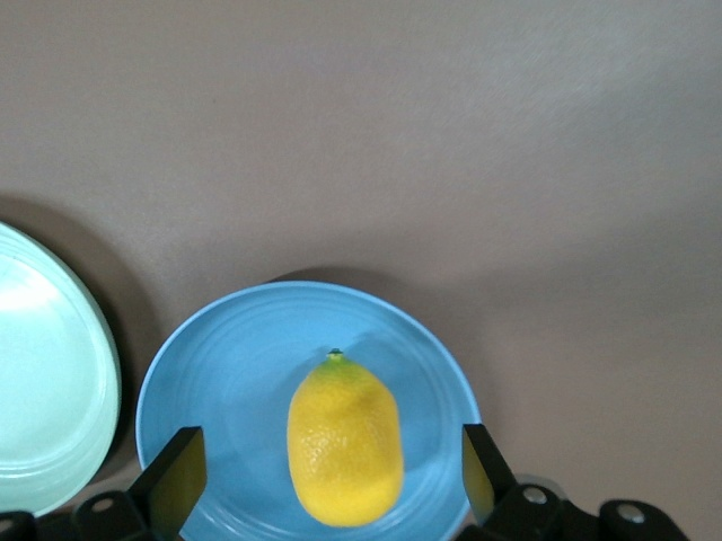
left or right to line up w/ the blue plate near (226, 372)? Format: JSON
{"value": "left"}
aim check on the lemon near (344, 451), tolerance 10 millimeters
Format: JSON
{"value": false}
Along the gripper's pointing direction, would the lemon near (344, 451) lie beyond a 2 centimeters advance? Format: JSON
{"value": true}
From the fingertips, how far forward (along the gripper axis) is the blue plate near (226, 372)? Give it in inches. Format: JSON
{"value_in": 3}
